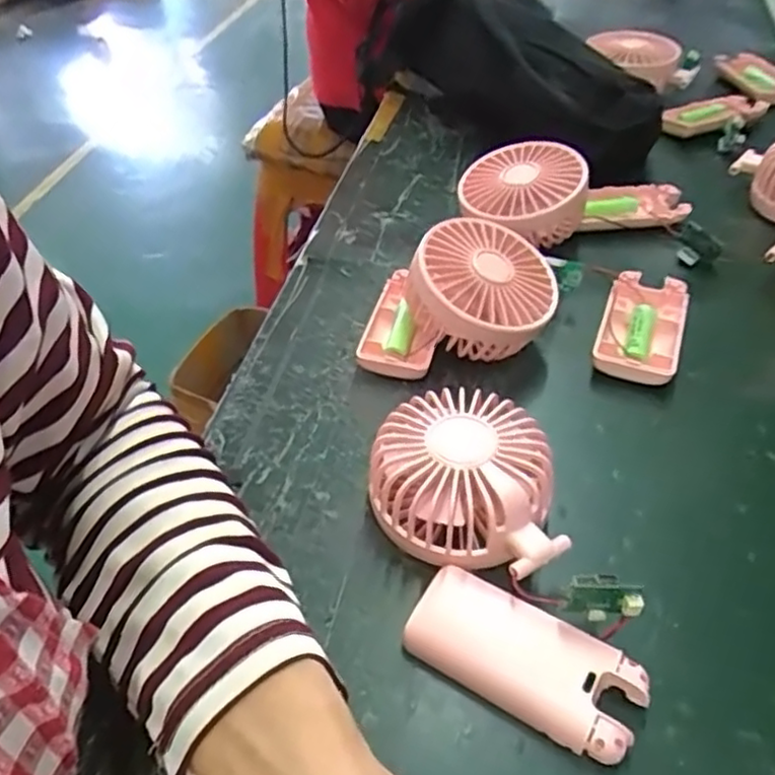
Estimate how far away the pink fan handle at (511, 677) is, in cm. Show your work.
Endpoints: (405, 623), (633, 742)
True span: about 10.8 cm
Span in the image = sqrt((633 - 405)^2 + (742 - 623)^2) = 257 px
Focal length: about 690 px
Distance from the camera = focal length * true span / span in the image = 690 * 10.8 / 257 = 29.0 cm
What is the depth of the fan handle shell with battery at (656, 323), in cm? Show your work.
Endpoints: (639, 271), (619, 379)
True span: about 6.8 cm
Span in the image = sqrt((639 - 619)^2 + (379 - 271)^2) = 110 px
Distance from the camera = focal length * true span / span in the image = 690 * 6.8 / 110 = 42.7 cm
